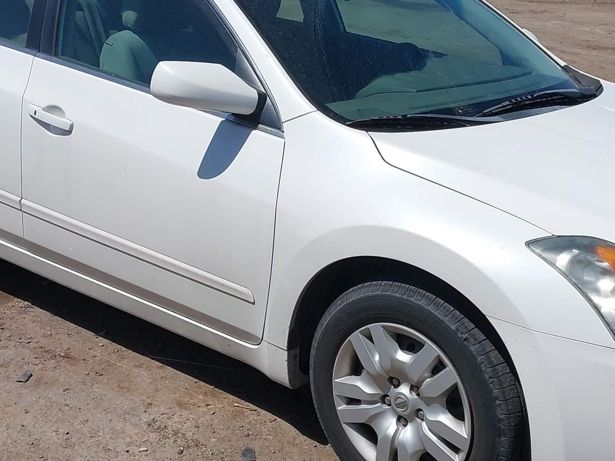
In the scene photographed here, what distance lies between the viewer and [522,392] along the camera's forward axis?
3.02 meters

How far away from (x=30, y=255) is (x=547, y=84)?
2.17 m

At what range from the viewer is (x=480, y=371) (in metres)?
3.05

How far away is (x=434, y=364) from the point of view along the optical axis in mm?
3190

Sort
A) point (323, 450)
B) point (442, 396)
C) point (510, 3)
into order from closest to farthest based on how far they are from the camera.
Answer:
1. point (442, 396)
2. point (323, 450)
3. point (510, 3)

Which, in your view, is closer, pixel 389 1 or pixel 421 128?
pixel 421 128

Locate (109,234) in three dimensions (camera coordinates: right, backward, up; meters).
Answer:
(-0.72, -4.02, -0.01)

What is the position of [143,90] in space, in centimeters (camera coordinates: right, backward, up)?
(-59, -395, 50)

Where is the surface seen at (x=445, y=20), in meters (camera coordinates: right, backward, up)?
(0.58, -4.51, 0.87)

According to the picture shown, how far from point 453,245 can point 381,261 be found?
305 millimetres

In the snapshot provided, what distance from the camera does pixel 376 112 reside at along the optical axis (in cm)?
362

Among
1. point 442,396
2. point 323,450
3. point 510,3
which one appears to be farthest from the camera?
point 510,3

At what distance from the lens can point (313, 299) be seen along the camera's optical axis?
3.53 m

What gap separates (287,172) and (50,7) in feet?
4.73

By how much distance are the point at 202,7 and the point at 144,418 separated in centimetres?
149

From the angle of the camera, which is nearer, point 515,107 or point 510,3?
point 515,107

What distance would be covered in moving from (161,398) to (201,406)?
159mm

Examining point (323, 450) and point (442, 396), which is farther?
point (323, 450)

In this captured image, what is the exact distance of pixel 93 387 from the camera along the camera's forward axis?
420 cm

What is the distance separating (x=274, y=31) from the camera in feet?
12.5

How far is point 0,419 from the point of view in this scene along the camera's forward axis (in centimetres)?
395

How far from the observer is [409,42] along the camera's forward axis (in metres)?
4.15

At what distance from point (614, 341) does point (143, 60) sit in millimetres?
2048
